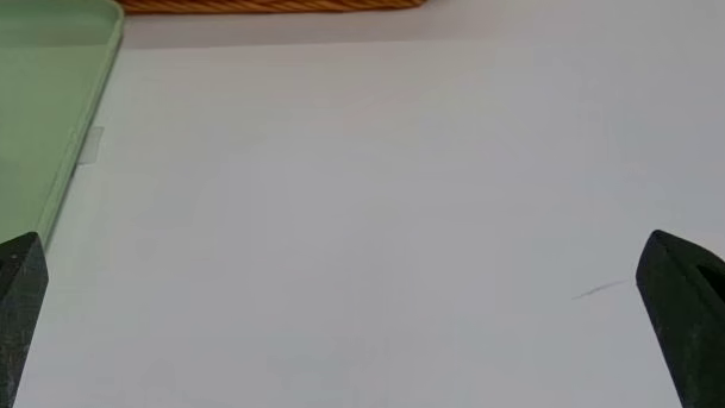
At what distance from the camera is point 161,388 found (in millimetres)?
233

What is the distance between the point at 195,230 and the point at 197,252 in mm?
14

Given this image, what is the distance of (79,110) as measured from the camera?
14.28 inches

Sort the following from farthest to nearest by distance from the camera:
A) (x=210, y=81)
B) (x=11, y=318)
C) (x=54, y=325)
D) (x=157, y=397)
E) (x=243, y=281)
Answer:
(x=210, y=81)
(x=243, y=281)
(x=54, y=325)
(x=157, y=397)
(x=11, y=318)

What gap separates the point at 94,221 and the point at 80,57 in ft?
0.47

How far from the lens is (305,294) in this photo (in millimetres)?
270

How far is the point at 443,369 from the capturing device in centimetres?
24.5

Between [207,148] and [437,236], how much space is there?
0.11 meters

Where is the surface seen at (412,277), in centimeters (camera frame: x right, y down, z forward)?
(1.7, 2.7, 28.0)

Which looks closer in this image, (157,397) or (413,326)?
(157,397)

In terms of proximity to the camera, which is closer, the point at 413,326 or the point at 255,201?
the point at 413,326

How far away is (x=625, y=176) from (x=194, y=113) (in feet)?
0.64

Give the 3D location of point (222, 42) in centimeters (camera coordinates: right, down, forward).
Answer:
(-7.9, -8.8, 43.1)

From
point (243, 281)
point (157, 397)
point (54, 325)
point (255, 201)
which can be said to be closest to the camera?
point (157, 397)

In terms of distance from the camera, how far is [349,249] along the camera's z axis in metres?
0.29

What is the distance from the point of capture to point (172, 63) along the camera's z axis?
40.9 centimetres

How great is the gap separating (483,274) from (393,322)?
0.04 m

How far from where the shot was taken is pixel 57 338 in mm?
247

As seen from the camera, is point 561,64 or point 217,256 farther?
point 561,64

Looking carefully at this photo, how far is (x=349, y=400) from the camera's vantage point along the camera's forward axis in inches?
9.19

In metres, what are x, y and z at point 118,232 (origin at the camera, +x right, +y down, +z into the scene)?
(-0.096, 0.011, 0.295)

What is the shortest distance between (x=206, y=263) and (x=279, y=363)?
0.06 meters

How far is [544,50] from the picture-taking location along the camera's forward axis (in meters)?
0.43
